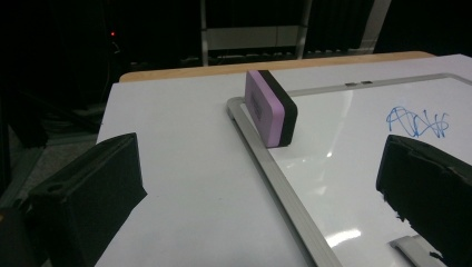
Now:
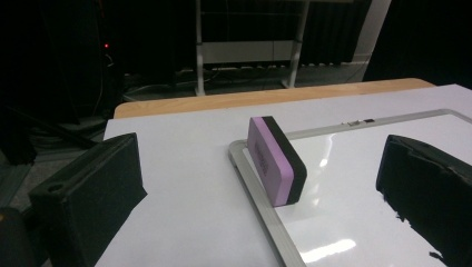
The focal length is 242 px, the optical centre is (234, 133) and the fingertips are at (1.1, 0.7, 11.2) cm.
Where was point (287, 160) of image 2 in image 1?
[279, 100]
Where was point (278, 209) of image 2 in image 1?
[271, 150]
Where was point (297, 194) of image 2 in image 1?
[289, 134]
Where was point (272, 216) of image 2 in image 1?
[264, 154]
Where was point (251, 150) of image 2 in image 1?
[247, 103]
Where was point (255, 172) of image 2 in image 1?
[251, 122]
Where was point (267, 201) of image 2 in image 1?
[261, 144]
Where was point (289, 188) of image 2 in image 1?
[281, 126]
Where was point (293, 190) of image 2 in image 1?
[285, 130]
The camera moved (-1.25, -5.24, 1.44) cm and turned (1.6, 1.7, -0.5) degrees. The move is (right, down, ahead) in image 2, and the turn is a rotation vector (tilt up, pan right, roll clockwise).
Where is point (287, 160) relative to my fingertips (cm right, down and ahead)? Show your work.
Match in image 1: (279, 100)
Lens distortion: small
Corrected for the turn = (279, 100) rotated by (-1.6, -1.7, 0.5) degrees = (272, 107)
Parallax in y = 107 − 160 = -53 px
Pixels from centre = 107 − 133 = -26 px
Depth = (focal length × move down − pixels from centre × move ahead) ÷ parallax = (242 × (-5.24) − (-26) × 1.44) ÷ (-53) = (-1268.08 − (-37.44)) ÷ (-53) = -1230.64 ÷ (-53) = 23.2 cm
Right of the camera = (x − centre x) × depth ÷ focal length = (287 − 234) × 23.2 ÷ 242 = 5.1 cm
Down from the camera = (y − centre y) × depth ÷ focal length = (160 − 133) × 23.2 ÷ 242 = 2.6 cm
Offset = (right, down, depth) − fingertips = (5.1, 2.6, 23.2) − (1.1, 0.7, 11.2) = (4.0, 1.9, 12.0) cm
Between the fingers? no
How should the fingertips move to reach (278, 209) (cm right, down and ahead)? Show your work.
Match in image 1: (271, 150)
Lens distortion: small
Corrected for the turn = (271, 150) rotated by (-1.6, -1.7, 0.5) degrees = (264, 157)
Parallax in y = 157 − 209 = -52 px
Pixels from centre = 157 − 133 = 24 px
Depth = (focal length × move down − pixels from centre × move ahead) ÷ parallax = (242 × (-5.24) − 24 × 1.44) ÷ (-52) = (-1268.08 − 34.56) ÷ (-52) = -1302.64 ÷ (-52) = 25.1 cm
Right of the camera ≈ 4.6 cm
Down from the camera ≈ 8.0 cm
Offset = (right, down, depth) − fingertips = (4.6, 8.0, 25.1) − (1.1, 0.7, 11.2) = (3.5, 7.3, 13.9) cm
Between the fingers? no
